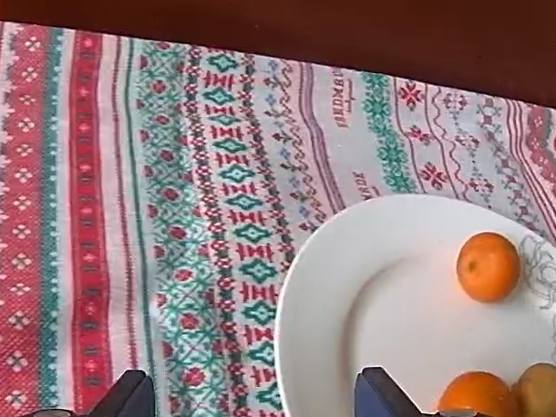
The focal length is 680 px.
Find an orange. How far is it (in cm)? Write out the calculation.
Position in the image: (490, 268)
Endpoints: (489, 232), (489, 301)
Size in the image = 301 - 232 = 69 px
Actual size: about 3.2 cm
Distance from the camera = focal length * actual size / size in the image = 680 * 3.2 / 69 = 31.5 cm
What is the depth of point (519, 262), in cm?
31.0
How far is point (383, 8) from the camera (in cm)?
36.3
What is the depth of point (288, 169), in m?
0.326
